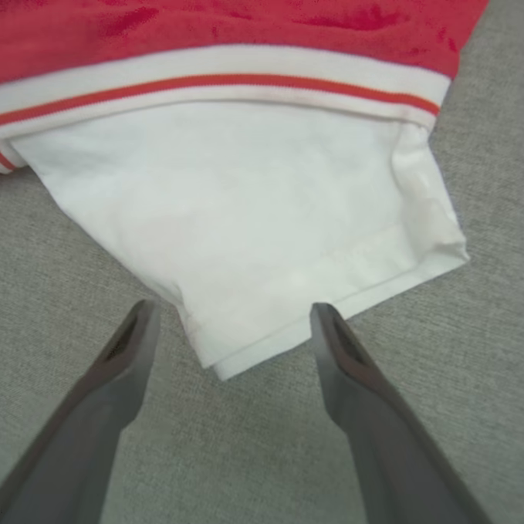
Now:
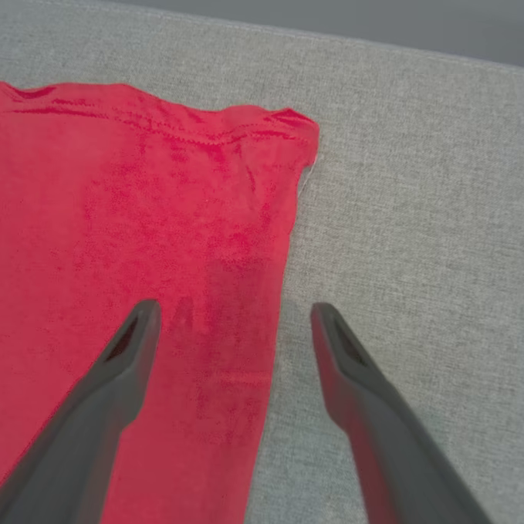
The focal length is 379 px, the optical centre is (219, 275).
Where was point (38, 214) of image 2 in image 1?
out of view
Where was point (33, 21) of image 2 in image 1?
out of view
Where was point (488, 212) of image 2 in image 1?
out of view
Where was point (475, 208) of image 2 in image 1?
out of view
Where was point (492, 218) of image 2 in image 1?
out of view
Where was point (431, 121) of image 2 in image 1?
out of view
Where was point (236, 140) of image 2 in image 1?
out of view
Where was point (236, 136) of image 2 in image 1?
out of view
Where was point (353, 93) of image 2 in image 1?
out of view
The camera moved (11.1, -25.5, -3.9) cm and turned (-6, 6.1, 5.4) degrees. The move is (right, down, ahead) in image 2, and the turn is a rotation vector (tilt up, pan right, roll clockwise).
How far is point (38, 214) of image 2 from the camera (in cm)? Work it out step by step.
In image 1: out of view, so can't triangulate
Depth by eye ≈ 19.3 cm
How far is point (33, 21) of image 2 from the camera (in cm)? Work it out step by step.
In image 1: out of view, so can't triangulate
Depth by eye ≈ 21.9 cm
